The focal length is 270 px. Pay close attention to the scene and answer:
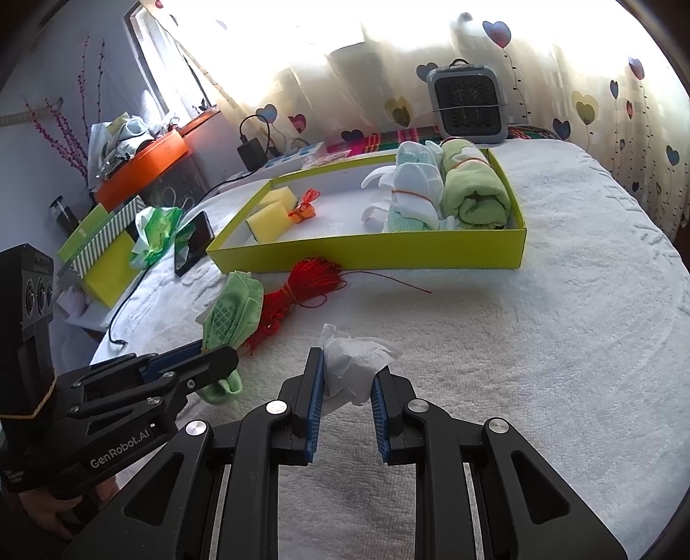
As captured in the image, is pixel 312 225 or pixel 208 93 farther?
pixel 208 93

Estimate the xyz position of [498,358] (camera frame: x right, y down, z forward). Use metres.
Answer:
(0.084, 0.037, 0.122)

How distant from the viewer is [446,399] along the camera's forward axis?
11.9cm

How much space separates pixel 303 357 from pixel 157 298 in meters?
0.270

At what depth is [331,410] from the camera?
0.114m

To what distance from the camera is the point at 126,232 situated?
408mm

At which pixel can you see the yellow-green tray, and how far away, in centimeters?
(388, 254), 17.9 centimeters

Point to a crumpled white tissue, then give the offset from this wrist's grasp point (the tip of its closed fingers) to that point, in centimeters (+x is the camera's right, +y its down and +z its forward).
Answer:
(352, 366), offset (0.2, -0.7, -3.2)

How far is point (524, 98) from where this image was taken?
0.337 meters

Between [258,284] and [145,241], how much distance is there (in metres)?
0.402

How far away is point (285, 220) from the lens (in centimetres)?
26.8

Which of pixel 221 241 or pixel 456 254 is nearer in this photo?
pixel 456 254

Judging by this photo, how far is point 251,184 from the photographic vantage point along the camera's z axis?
46.4cm

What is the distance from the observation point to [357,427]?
4.89 inches

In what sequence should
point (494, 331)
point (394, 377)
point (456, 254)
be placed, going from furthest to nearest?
point (456, 254) > point (494, 331) > point (394, 377)

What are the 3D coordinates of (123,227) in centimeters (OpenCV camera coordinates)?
(-44.7, -12.7, 39.3)

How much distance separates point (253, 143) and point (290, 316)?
458 millimetres

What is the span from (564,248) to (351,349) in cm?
18.1

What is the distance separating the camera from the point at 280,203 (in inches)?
10.22
